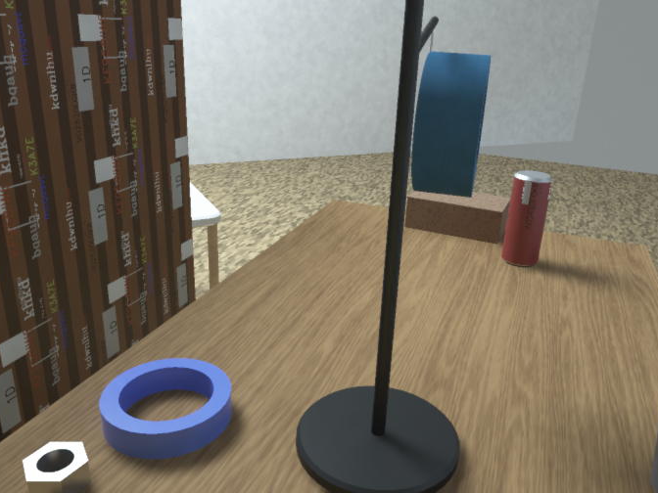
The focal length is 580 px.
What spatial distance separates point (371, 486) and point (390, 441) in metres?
0.051

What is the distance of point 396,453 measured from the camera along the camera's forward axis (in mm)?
442

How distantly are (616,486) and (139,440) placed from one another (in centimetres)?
36.5

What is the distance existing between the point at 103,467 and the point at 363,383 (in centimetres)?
23.3

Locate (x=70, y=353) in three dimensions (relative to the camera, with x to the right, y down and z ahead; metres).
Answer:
(-0.434, 0.181, 0.993)

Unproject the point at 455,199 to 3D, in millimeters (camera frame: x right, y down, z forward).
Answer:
(213, -79, 959)

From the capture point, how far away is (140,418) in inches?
19.46

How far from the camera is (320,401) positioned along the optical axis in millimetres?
500

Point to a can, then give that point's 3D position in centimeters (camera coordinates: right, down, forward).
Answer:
(526, 218), at (27.9, -3.9, 80.6)

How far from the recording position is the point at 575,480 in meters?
0.439

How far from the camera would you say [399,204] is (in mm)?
390

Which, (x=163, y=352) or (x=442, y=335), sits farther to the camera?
(x=442, y=335)

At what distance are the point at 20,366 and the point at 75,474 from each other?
56.6cm

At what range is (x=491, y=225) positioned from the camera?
917 mm

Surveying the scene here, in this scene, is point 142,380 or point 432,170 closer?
point 432,170

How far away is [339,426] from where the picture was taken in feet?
1.540

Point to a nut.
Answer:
(56, 462)

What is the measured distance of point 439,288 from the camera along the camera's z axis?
75.8 centimetres
